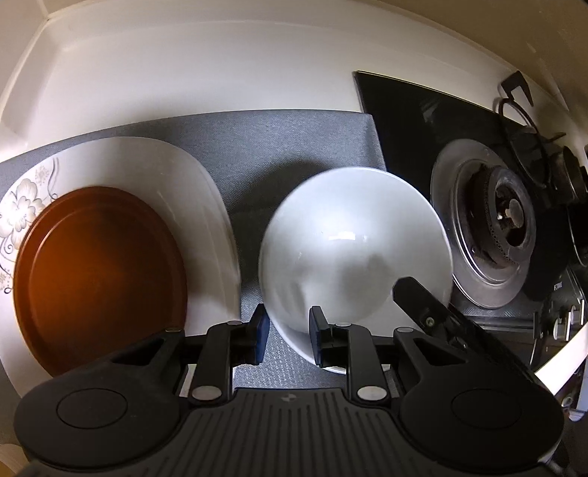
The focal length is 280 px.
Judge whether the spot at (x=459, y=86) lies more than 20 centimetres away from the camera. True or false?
True.
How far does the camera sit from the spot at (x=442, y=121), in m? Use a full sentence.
Looking through the camera, the spot at (x=442, y=121) is about 0.284 metres away.
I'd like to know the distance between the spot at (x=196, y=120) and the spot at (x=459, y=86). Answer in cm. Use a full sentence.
The actual distance between the spot at (x=196, y=120) and the spot at (x=459, y=86) is close to 35.7 centimetres.
